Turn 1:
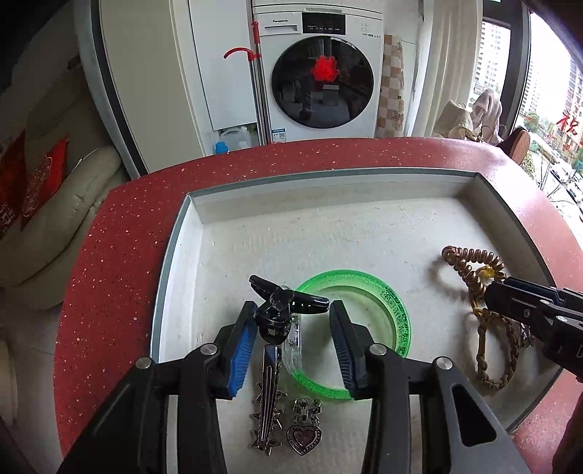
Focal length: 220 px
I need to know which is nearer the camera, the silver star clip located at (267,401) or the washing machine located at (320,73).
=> It's the silver star clip.
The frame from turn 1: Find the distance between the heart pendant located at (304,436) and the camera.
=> The heart pendant located at (304,436) sits about 8.7 cm away.
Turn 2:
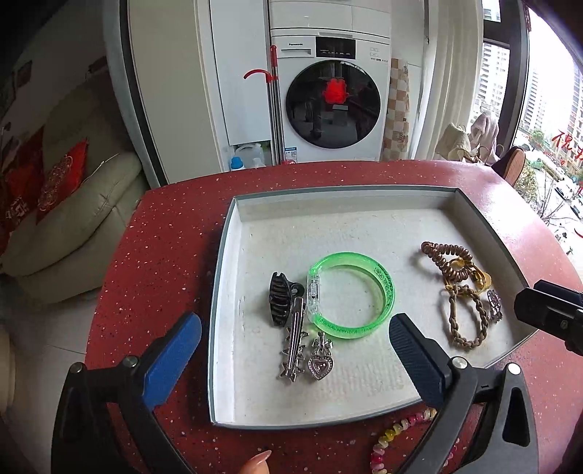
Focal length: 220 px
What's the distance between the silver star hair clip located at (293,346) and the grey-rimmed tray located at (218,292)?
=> approx 6.8 cm
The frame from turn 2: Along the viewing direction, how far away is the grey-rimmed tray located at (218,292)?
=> It's roughly 16.0 cm from the lens.
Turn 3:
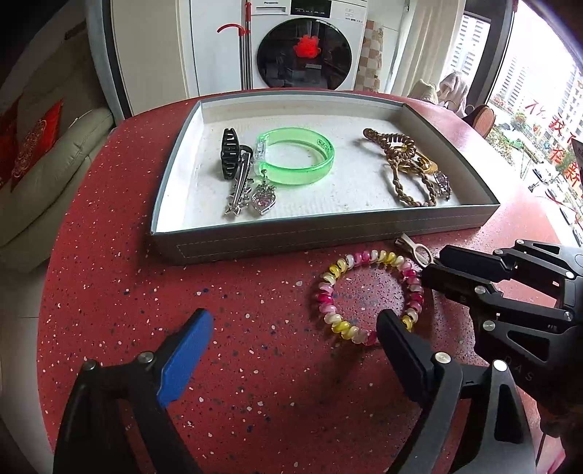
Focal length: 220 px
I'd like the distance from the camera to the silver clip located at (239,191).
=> Roughly 16.4 cm.
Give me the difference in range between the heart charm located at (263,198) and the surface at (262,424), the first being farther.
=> That's about 7.1 cm.
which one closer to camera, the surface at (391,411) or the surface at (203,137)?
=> The surface at (391,411) sits closer.
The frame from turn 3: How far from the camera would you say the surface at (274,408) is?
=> About 9.8 cm from the camera.
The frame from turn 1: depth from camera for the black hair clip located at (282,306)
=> The black hair clip located at (282,306) sits about 10.8 cm away.
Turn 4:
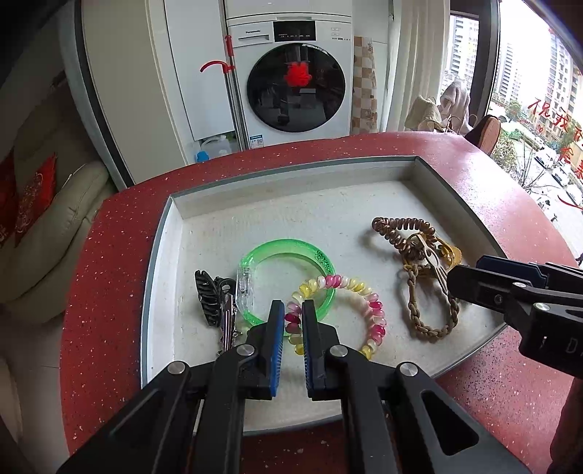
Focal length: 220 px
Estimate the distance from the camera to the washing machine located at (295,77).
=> Around 84.3 cm.
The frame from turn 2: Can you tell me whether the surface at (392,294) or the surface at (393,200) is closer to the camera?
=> Should be the surface at (392,294).
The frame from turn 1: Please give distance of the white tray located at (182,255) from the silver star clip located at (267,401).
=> The distance is about 10.9 cm.
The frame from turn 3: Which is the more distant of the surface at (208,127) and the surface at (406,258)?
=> The surface at (208,127) lies farther out.
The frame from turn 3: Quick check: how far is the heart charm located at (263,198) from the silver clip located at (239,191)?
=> 2.0 cm
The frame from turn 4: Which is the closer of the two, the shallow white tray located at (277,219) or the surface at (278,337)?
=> Looks like the surface at (278,337).
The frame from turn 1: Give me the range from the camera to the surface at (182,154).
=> Roughly 73.0 cm from the viewpoint.
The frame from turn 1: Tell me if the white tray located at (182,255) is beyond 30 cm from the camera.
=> no
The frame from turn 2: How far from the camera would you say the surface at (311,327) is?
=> It's about 16.2 cm away.
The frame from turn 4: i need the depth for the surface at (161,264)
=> I'd say 16.6 cm.
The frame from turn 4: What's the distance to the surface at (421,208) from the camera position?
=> About 21.8 cm from the camera.
